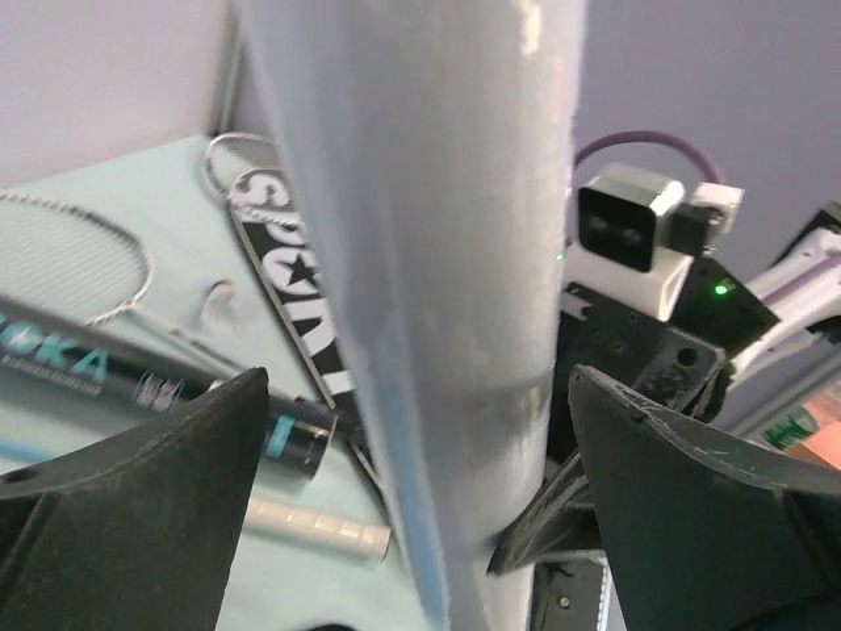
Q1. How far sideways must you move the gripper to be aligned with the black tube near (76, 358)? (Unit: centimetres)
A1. 29.4 centimetres left to line up with the black tube near (76, 358).

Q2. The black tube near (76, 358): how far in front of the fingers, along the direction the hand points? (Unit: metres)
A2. Still 0.169 metres.

